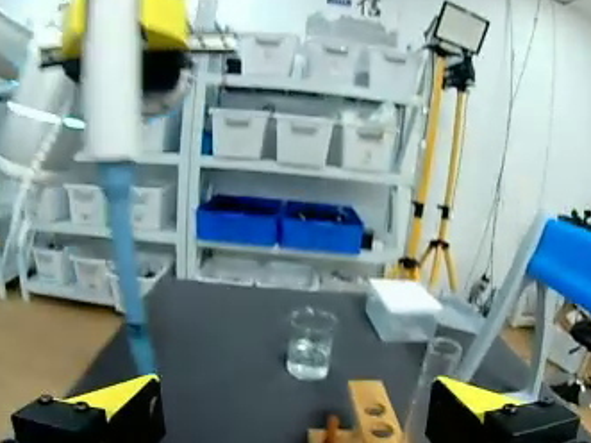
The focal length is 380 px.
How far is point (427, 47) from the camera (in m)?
1.538
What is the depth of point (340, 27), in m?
2.109
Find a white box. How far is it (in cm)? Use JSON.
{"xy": [238, 127], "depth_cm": 172.1}
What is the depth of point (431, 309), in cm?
60.7
